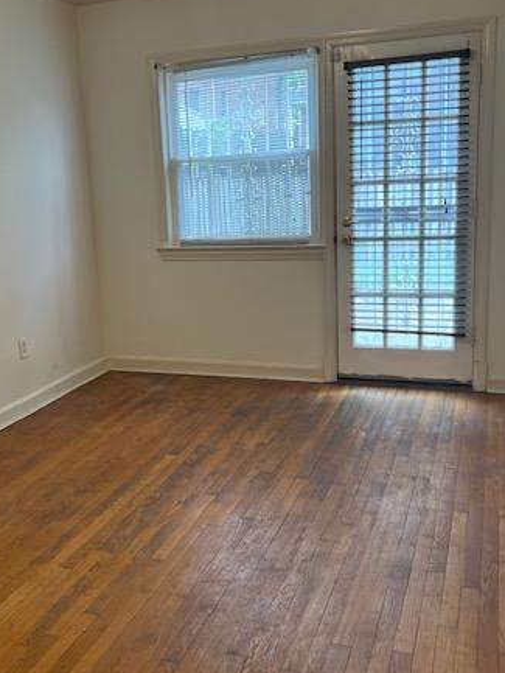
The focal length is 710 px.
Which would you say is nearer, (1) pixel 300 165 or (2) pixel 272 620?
(2) pixel 272 620

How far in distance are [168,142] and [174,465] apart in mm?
2331

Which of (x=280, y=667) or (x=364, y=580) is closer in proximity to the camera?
(x=280, y=667)

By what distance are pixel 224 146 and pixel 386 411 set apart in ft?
6.46

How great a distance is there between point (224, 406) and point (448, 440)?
1324 millimetres

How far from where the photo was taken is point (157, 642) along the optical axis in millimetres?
2141

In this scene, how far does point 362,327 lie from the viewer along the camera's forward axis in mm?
4609

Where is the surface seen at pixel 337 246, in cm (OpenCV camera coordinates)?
(54, -57, 453)

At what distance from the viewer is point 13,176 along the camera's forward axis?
4111 mm

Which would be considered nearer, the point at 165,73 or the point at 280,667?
the point at 280,667

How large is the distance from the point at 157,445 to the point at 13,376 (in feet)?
3.54

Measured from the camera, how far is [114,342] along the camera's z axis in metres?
5.19

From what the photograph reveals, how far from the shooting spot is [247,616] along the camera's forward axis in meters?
2.27

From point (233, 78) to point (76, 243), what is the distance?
1504 mm

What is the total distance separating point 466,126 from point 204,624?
3.17 metres

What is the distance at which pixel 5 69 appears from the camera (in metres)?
4.00

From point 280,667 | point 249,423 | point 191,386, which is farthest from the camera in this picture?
point 191,386

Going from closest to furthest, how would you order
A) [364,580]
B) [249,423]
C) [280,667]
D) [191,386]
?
[280,667] < [364,580] < [249,423] < [191,386]

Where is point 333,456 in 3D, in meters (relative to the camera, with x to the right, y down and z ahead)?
(0.39, 0.58, 3.52)

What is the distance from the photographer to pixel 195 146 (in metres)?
4.70

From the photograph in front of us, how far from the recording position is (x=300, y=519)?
289 centimetres

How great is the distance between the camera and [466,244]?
4.30m

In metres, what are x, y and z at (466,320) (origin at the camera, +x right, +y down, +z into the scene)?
(1.29, -0.09, 4.39)
